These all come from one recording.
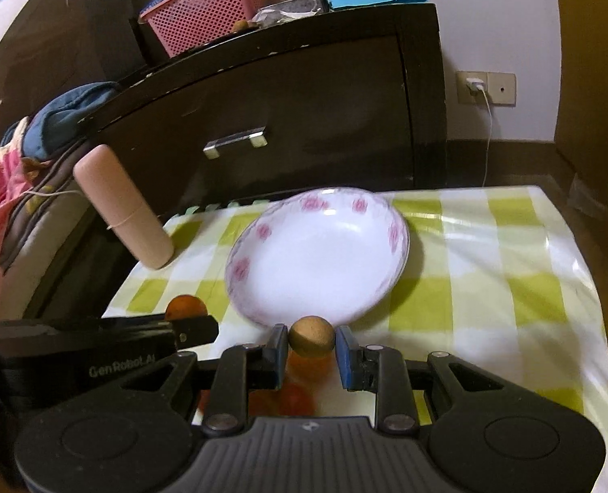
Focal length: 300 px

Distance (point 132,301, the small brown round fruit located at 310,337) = 0.335 m
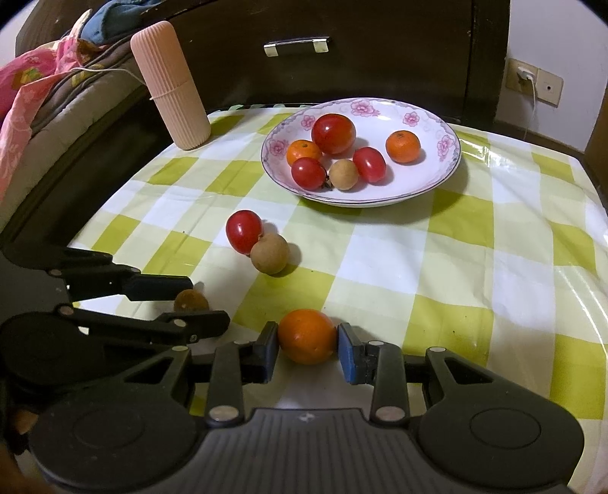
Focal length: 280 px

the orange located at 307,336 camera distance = 0.131 m
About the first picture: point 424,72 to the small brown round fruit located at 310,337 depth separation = 0.149 m
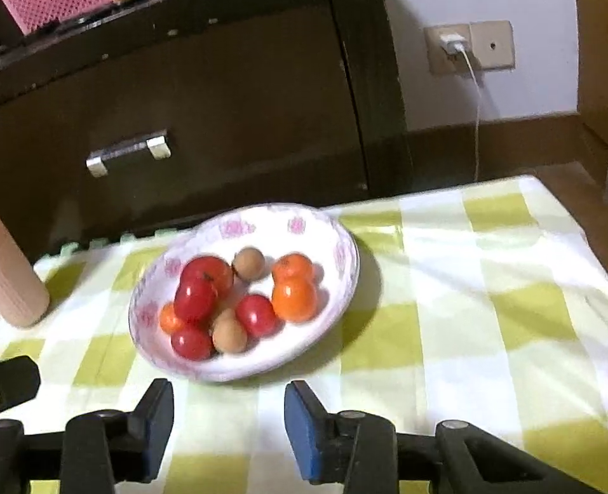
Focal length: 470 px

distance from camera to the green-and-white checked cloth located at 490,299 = 0.321 m
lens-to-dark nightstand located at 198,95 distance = 0.430 m
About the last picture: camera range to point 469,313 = 0.319 m
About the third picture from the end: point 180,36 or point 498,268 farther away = point 180,36
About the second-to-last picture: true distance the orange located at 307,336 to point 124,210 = 0.299 m
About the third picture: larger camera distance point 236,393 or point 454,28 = point 454,28
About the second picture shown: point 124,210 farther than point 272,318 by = 0.108 m
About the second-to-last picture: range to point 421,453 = 0.044 m
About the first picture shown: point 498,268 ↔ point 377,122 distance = 0.225 m
